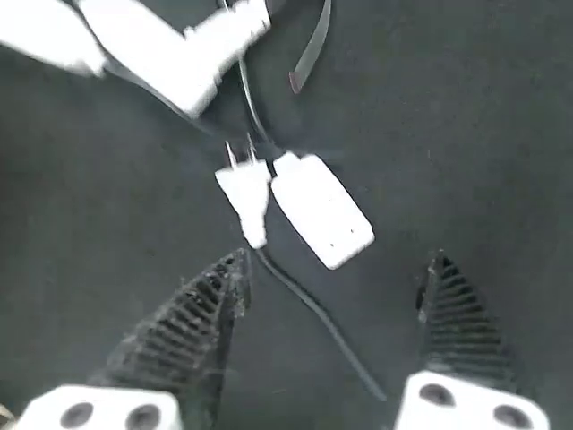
Q1. Tell me the distance between the camera and point (x=559, y=227).
A1. 24.0 cm

Q2. How far into the scene is point (x=108, y=17), counting from the camera?
A2. 18.7 cm

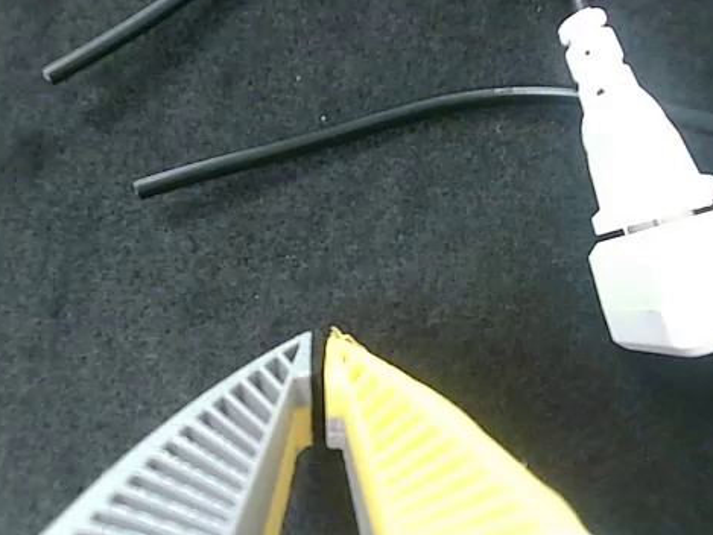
Q3. Tell me the distance between the camera and point (x=66, y=139).
A3. 13.9 cm

Q4. How far into the scene is point (x=28, y=66), counting from the camera?
A4. 14.0 cm

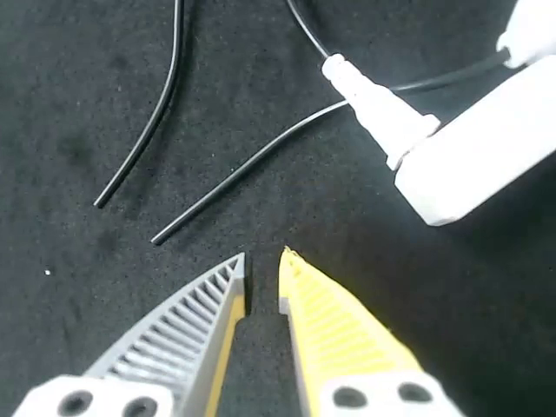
Q5. Tell me the distance between the camera and point (x=386, y=216).
A5. 13.3 cm

Q6. How far into the scene is point (x=458, y=26), counting from the camera?
A6. 13.3 cm

